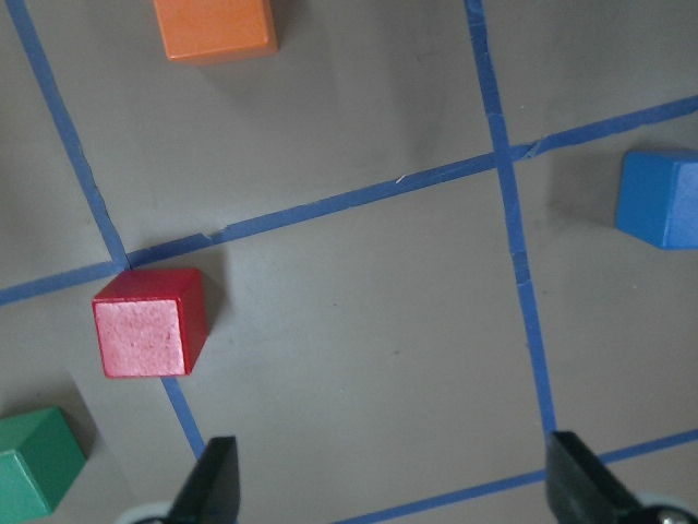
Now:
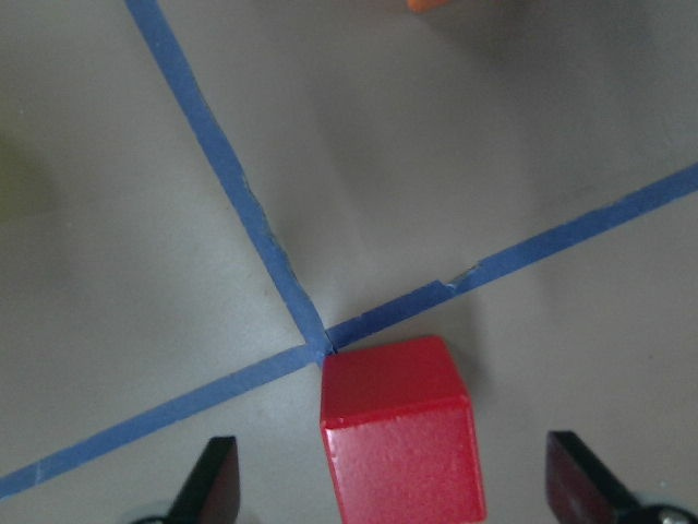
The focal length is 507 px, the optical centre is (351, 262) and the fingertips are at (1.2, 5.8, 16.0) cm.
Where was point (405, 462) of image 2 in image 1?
[141, 330]
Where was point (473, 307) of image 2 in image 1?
[223, 254]
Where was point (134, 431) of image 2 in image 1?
out of view
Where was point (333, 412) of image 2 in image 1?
[104, 295]
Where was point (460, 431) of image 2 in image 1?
[175, 316]
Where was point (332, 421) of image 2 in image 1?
[99, 299]
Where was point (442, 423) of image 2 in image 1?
[165, 309]
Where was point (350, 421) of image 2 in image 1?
[111, 300]
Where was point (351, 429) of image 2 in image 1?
[110, 305]
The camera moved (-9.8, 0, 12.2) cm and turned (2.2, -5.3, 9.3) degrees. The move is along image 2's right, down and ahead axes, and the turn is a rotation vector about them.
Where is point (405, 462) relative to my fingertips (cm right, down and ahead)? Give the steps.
In image 1: (141, 330)
Lens distortion: small
Corrected for the turn = (141, 330) rotated by (-2.2, 5.3, -9.3) degrees = (207, 376)
Parallax in x = 207 − 405 = -198 px
Pixels from centre = 207 − 351 = -144 px
Depth = (focal length × move right − pixels from centre × move ahead) ÷ parallax = (507 × (-9.8) − (-144) × 12.2) ÷ (-198) = (-4968.6 − (-1756.8)) ÷ (-198) = -3211.8 ÷ (-198) = 16.2 cm
Right of the camera = (x − centre x) × depth ÷ focal length = (405 − 351) × 16.2 ÷ 507 = 1.7 cm
Down from the camera = (y − centre y) × depth ÷ focal length = (462 − 262) × 16.2 ÷ 507 = 6.4 cm
Offset = (right, down, depth) − fingertips = (1.7, 6.4, 16.2) − (1.2, 5.8, 16.0) = (0.5, 0.6, 0.2) cm
Would the fingertips close on that exact spot? yes
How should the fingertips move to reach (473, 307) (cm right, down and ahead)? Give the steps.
In image 1: (223, 254)
Lens distortion: small
Corrected for the turn = (223, 254) rotated by (-2.2, 5.3, -9.3) degrees = (274, 290)
Parallax in x = 274 − 473 = -199 px
Pixels from centre = 274 − 351 = -77 px
Depth = (focal length × move right − pixels from centre × move ahead) ÷ parallax = (507 × (-9.8) − (-77) × 12.2) ÷ (-199) = (-4968.6 − (-939.4)) ÷ (-199) = -4029.2 ÷ (-199) = 20.2 cm
Right of the camera = (x − centre x) × depth ÷ focal length = (473 − 351) × 20.2 ÷ 507 = 4.9 cm
Down from the camera = (y − centre y) × depth ÷ focal length = (307 − 262) × 20.2 ÷ 507 = 1.8 cm
Offset = (right, down, depth) − fingertips = (4.9, 1.8, 20.2) − (1.2, 5.8, 16.0) = (3.7, -4.0, 4.2) cm
Would the fingertips close on that exact spot? no
